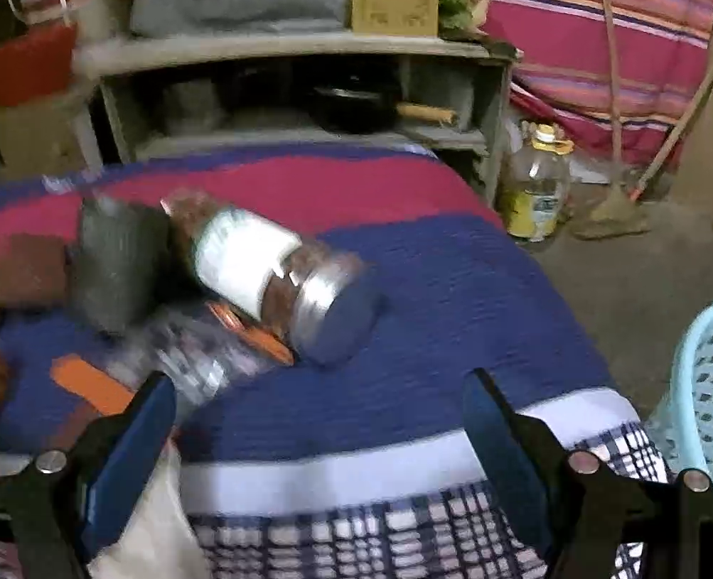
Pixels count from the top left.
(1) Which one is closer up, the spot at x=638, y=196 or the spot at x=506, y=560?
Solution: The spot at x=506, y=560
(2) What is the depth value of the spot at x=45, y=5 (cm)?
Solution: Around 59.7 cm
(3) Depth reading at the spot at x=486, y=533 (cm)?
Solution: Around 16.1 cm
(4) Please tell me the depth of the spot at x=255, y=128 as seen from the camera. Use cm.
Solution: Around 82.9 cm
